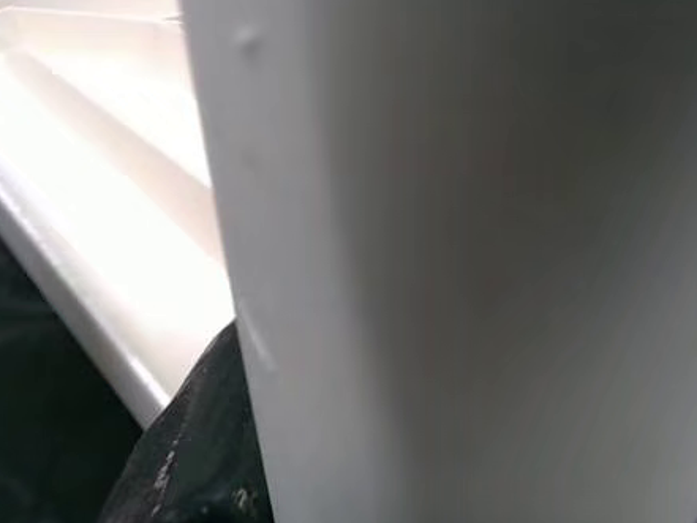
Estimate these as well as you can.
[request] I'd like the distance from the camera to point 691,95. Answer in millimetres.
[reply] 44 millimetres from the camera.
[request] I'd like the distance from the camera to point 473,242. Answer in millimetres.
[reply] 47 millimetres from the camera.
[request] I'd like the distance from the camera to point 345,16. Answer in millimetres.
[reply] 55 millimetres from the camera.
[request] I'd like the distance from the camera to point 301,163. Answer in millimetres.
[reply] 68 millimetres from the camera.
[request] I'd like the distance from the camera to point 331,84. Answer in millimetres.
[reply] 61 millimetres from the camera.
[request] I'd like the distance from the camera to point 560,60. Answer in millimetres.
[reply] 41 millimetres from the camera.
